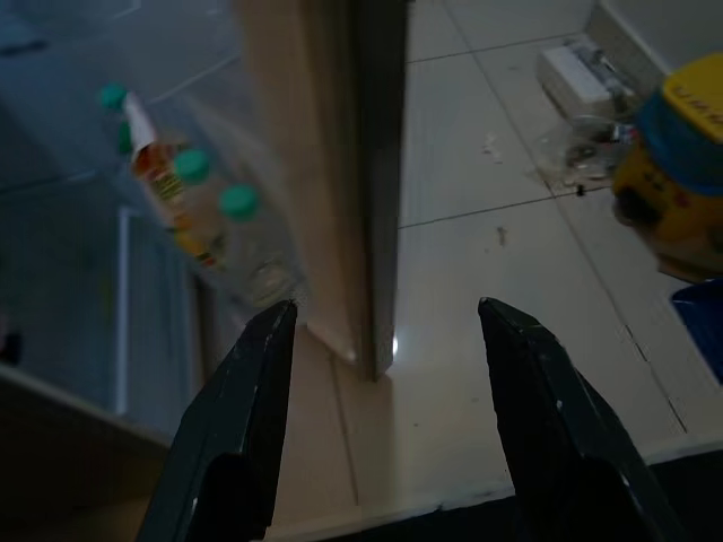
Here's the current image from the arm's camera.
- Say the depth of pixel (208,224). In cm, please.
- approx. 47.6 centimetres
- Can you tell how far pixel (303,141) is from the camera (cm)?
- approx. 33.4 centimetres
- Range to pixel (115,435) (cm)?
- approx. 55.4 centimetres
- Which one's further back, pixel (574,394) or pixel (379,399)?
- pixel (379,399)
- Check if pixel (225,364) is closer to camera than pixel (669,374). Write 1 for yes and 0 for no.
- 1
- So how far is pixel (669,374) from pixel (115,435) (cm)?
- approx. 93.6 centimetres
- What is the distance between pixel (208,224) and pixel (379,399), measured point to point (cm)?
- approx. 52.4 centimetres
